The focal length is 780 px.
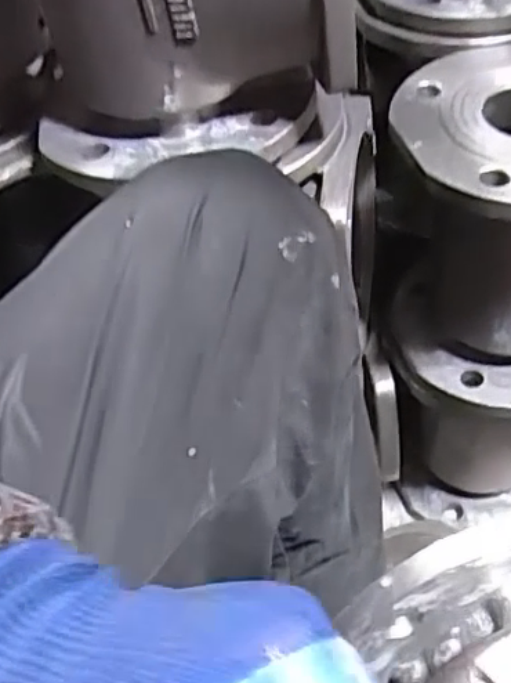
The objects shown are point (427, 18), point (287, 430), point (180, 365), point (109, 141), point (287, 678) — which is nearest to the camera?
point (287, 678)

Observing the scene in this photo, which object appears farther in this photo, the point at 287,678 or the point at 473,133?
the point at 473,133

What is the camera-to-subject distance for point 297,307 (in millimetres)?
356

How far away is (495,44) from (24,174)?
33.1 centimetres

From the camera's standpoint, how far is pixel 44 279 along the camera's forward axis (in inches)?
13.95

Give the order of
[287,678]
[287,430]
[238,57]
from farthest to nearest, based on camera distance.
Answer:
1. [238,57]
2. [287,430]
3. [287,678]

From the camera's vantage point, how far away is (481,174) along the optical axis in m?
0.433

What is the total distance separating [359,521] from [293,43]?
30.0 centimetres

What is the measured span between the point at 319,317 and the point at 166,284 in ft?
0.245

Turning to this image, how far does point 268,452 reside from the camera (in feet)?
1.181

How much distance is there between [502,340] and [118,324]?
310 mm

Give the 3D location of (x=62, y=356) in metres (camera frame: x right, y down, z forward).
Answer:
(-0.079, 0.006, 0.333)

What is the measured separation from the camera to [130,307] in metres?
0.332

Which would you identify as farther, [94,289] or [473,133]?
[473,133]

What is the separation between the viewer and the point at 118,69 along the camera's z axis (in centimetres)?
42.7

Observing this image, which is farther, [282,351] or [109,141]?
[109,141]

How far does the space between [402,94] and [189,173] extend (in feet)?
0.653

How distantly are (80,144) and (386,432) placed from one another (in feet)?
1.109

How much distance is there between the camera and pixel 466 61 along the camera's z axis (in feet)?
1.706

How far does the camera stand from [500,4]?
0.530 metres

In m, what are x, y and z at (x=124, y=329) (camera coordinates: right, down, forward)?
(-0.053, -0.005, 0.330)

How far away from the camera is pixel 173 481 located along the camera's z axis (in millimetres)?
341

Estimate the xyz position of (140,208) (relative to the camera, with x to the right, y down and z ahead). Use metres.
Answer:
(-0.049, -0.058, 0.346)
